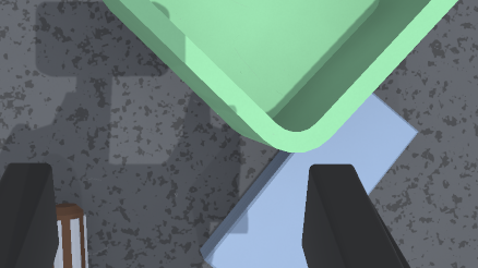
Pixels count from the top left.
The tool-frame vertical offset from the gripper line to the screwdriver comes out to 11.3 cm down.
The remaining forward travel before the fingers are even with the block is 13.0 cm.
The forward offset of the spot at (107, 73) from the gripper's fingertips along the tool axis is 16.7 cm.
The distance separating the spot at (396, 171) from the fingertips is 21.0 cm.
